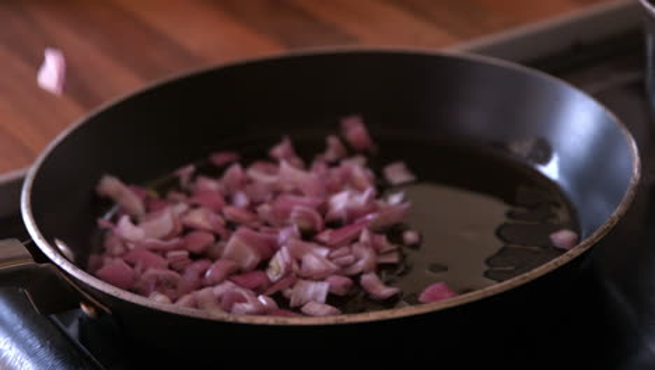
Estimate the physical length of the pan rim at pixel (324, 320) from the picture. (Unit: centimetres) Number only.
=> 22.2
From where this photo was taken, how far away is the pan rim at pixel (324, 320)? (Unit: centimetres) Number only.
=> 47.7
